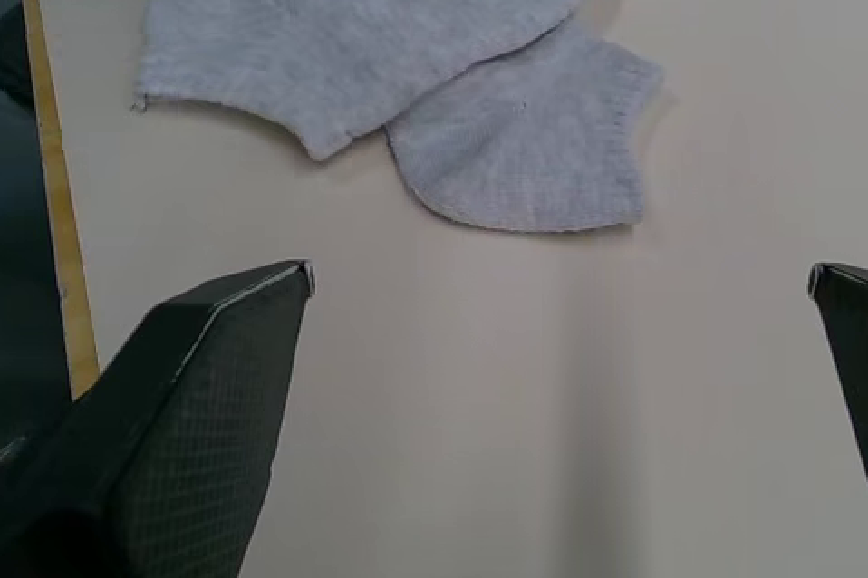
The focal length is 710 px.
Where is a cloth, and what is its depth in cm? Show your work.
Position in the image: (508, 105)
Opposite edges: (151, 2), (661, 75)
Size in the image = sqrt((661 - 151)^2 + (75 - 2)^2) = 515 px
Physical size ≈ 17.3 cm
Distance = focal length * physical size / size in the image = 710 * 17.3 / 515 = 23.9 cm
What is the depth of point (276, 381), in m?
0.088
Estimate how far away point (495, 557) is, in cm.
14.3
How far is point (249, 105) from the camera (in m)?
0.211
